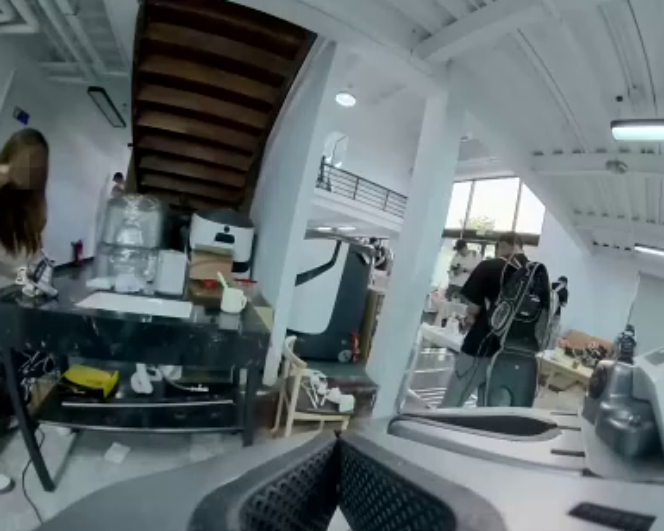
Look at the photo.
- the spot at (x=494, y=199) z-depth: 24.1 feet
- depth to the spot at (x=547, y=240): 18.1 feet
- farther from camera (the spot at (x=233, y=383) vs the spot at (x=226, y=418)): The spot at (x=233, y=383)
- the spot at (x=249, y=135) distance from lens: 8.4 feet
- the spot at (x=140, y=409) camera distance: 3.1 feet
